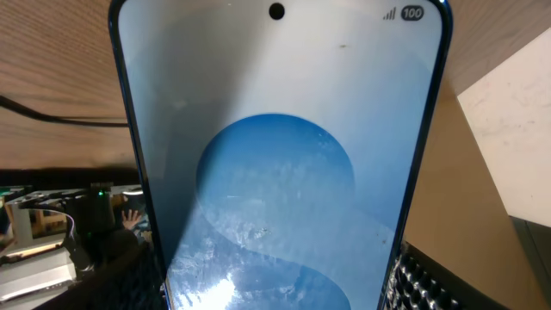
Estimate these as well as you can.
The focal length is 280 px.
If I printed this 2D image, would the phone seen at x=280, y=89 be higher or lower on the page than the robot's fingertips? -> higher
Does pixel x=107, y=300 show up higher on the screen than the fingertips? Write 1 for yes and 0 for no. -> 0
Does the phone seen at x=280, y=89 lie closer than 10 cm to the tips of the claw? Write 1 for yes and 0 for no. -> 1
